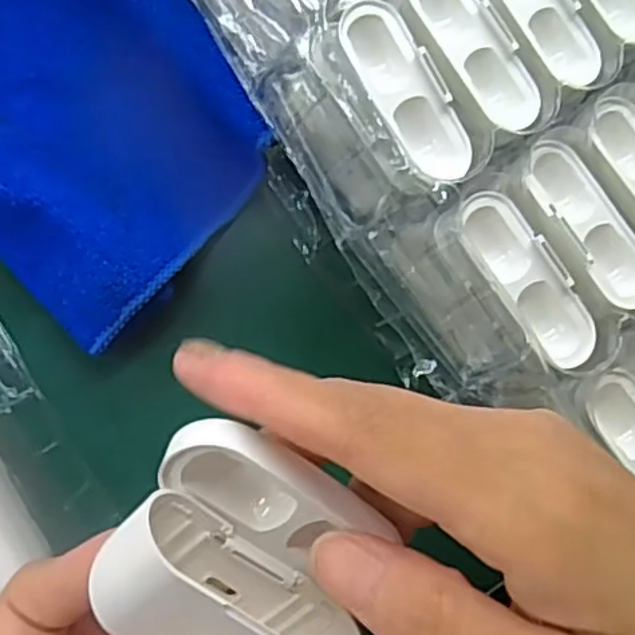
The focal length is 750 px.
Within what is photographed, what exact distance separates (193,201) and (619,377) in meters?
0.171

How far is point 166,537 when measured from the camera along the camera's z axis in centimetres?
16.6

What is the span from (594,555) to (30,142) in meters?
0.241

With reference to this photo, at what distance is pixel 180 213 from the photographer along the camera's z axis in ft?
0.954

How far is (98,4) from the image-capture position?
28.4 centimetres

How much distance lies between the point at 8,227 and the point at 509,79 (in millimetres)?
186

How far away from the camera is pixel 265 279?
12.45 inches

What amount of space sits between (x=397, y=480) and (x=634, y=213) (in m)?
0.167

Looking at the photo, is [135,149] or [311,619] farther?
[135,149]

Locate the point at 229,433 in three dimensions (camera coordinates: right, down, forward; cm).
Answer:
(-1.9, 2.5, 16.2)

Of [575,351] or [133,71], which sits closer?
[575,351]

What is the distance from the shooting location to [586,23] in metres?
0.270

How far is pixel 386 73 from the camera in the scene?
251 millimetres

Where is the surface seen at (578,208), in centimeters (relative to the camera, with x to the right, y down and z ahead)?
(9.2, -3.8, 26.2)

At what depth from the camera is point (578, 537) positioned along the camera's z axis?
0.142 meters

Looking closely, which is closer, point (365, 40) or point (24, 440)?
point (365, 40)

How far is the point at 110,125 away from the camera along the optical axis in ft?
0.960

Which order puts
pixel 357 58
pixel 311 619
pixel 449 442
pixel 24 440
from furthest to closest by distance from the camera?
pixel 24 440, pixel 357 58, pixel 311 619, pixel 449 442

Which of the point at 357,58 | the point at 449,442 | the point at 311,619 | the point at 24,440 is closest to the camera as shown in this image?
the point at 449,442

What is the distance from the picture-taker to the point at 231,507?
173mm

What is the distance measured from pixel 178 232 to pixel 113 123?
0.051 meters

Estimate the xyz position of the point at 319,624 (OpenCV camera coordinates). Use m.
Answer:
(0.001, 0.075, 0.182)

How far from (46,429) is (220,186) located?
116 mm
